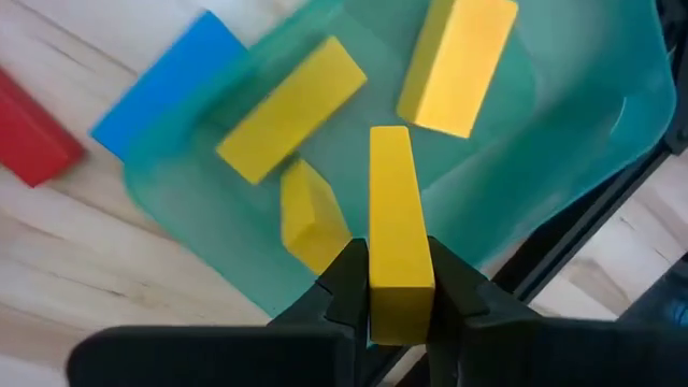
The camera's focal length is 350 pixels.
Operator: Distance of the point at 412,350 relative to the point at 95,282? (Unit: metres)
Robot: 0.207 metres
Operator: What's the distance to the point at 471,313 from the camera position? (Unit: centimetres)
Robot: 6.2 centimetres
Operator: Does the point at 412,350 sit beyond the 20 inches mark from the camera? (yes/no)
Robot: no
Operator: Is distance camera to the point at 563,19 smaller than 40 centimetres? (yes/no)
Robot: yes
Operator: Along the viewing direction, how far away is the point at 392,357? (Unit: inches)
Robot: 9.4 inches
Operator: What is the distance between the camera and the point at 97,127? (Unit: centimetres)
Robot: 14.9 centimetres
